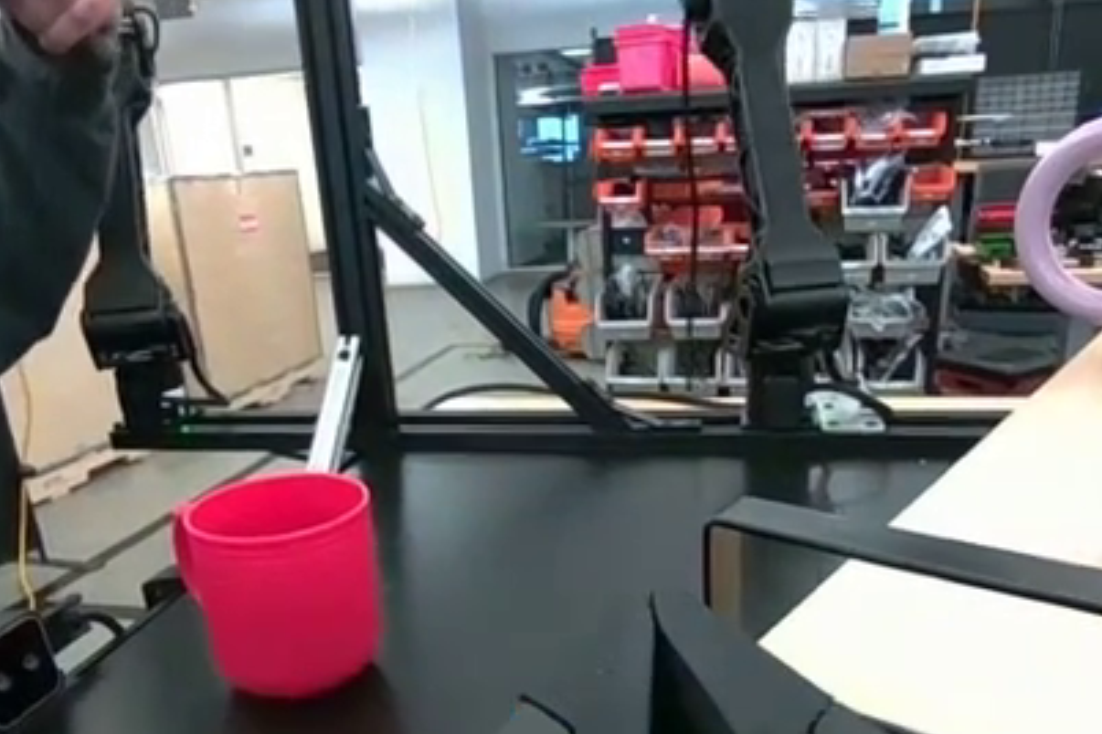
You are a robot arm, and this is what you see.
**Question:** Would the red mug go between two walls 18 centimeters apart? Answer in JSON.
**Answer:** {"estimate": true}

